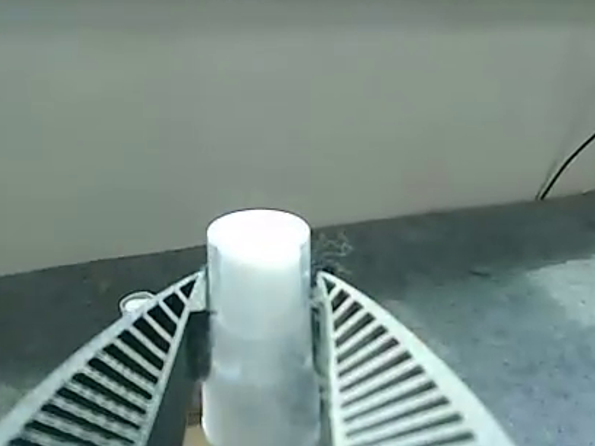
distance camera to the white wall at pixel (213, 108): 51.6 cm
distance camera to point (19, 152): 46.2 cm
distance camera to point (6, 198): 47.8 cm
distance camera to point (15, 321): 49.6 cm
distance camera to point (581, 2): 63.5 cm
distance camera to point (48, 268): 55.0 cm
